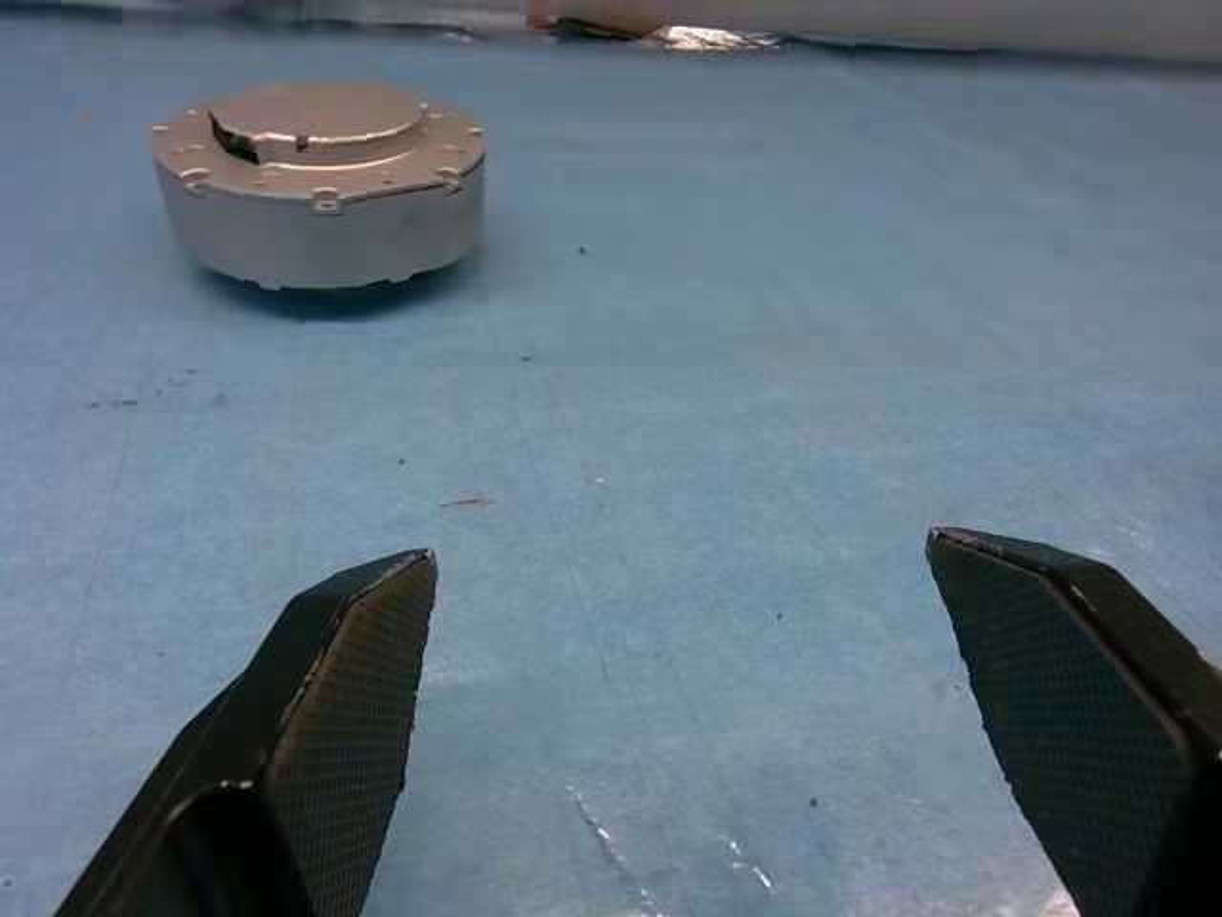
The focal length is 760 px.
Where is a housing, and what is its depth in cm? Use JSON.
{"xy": [321, 182], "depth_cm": 22.2}
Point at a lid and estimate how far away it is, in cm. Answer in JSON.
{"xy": [317, 117], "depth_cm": 23.3}
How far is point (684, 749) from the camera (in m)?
0.146
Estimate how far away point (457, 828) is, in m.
0.130
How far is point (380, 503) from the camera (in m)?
0.183
